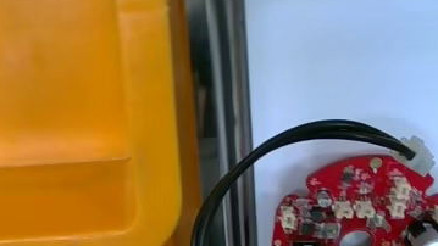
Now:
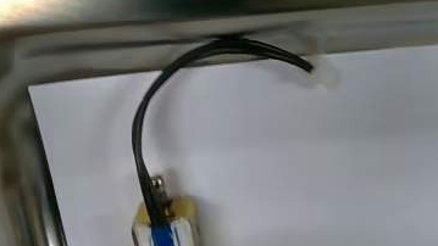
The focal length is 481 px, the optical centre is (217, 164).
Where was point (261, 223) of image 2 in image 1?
[362, 45]
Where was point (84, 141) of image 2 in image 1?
out of view
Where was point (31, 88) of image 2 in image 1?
out of view
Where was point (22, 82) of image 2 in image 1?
out of view
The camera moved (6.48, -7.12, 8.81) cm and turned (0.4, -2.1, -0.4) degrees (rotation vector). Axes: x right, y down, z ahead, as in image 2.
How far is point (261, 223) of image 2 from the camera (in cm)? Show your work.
In image 1: (362, 45)
Lens distortion: small
Corrected for the turn = (362, 45) rotated by (-0.4, 2.1, 0.4) degrees = (382, 48)
Disparity in y = 48 - 223 = -175 px
Pixels from centre = 48 - 164 = -116 px
Depth = (focal length * move down - pixels from centre * move ahead) / disparity = (481 * (-7.12) - (-116) * 8.81) / (-175) = (-3424.72 - (-1021.96)) / (-175) = -2402.76 / (-175) = 13.7 cm
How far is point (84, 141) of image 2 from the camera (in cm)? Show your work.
In image 1: out of view, so can't triangulate
Depth by eye ~ 12.5 cm
